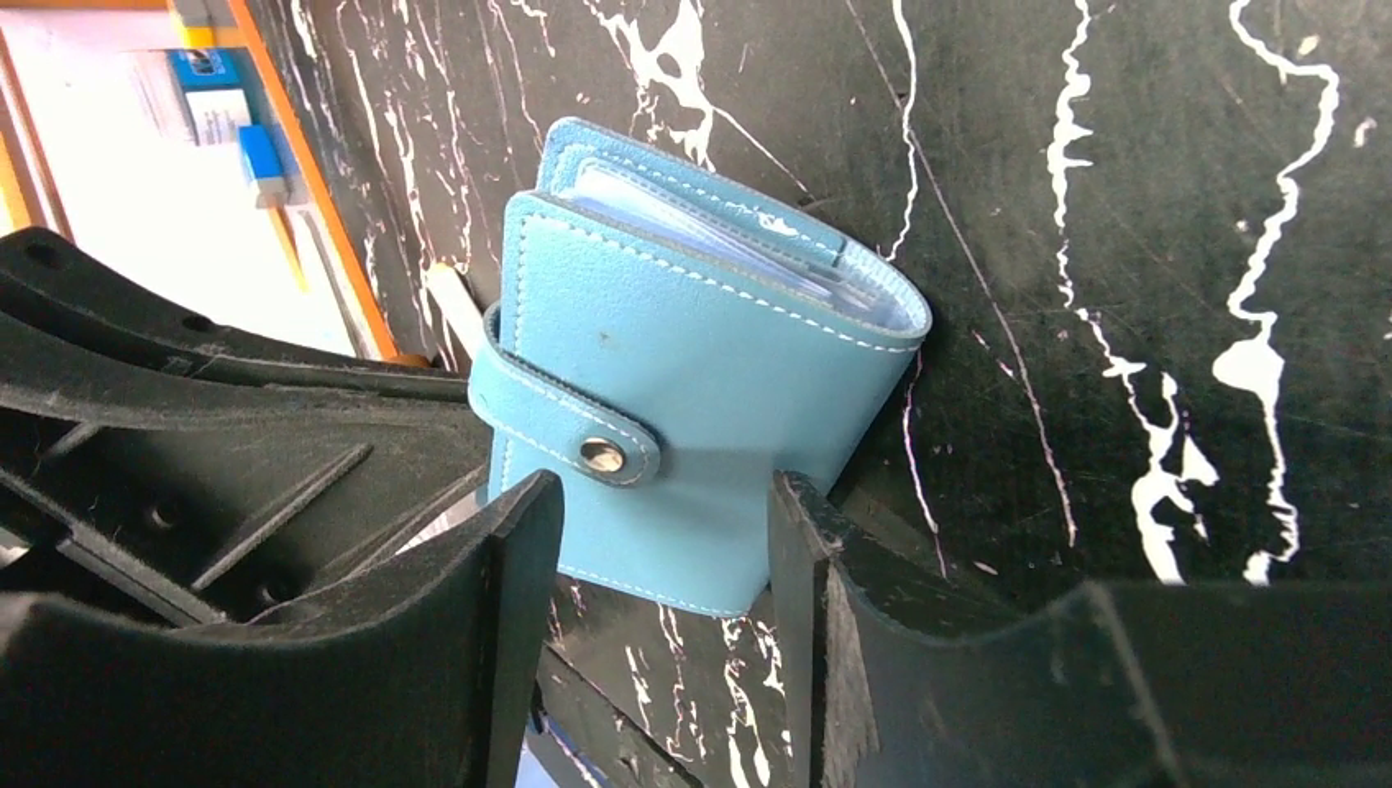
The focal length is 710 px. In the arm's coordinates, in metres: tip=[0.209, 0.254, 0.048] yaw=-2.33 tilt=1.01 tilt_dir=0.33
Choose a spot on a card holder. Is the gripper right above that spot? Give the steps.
Card holder: pixel (703, 329)
Spot straight below the gripper: (661, 484)
Error right in the picture ≈ 0.011 m
Error up in the picture ≈ 0.038 m
Picture right, in the arm's axes = (cos(yaw), sin(yaw)) = (cos(-2.33), sin(-2.33)) = (-0.688, -0.725)
Picture up, in the arm's axes = (-sin(yaw), cos(yaw)) = (0.725, -0.688)
Move = error right · picture right + error up · picture up = 0.011 · (-0.688, -0.725) + 0.038 · (0.725, -0.688) = (0.020, -0.034) m
New position = tip + move = (0.209, 0.254) + (0.020, -0.034) = (0.229, 0.220) m
Distance to move = √(0.020² + (-0.034)²) = 0.039 m
Lined up (within 0.02 m)? 0.039 ≥ 0.02, so no
